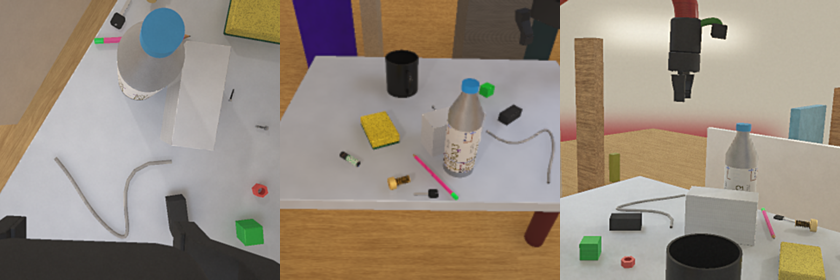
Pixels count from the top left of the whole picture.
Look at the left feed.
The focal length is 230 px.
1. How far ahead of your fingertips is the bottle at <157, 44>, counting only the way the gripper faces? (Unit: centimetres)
approximately 3.6 cm
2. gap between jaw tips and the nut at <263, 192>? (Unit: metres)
approximately 0.346 m
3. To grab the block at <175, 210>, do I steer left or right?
right
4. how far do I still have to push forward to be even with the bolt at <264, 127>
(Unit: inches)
approximately 9.3 in
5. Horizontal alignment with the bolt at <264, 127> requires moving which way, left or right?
right
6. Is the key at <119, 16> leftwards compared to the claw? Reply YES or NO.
NO
